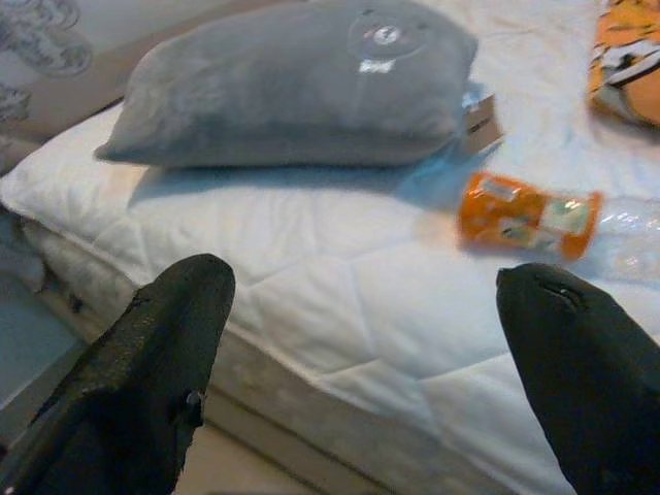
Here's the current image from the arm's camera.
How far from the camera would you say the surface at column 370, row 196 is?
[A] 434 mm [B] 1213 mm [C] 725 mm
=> A
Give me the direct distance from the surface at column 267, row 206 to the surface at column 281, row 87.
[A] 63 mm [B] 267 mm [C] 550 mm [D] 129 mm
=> D
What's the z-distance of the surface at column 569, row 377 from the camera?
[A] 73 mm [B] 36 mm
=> A
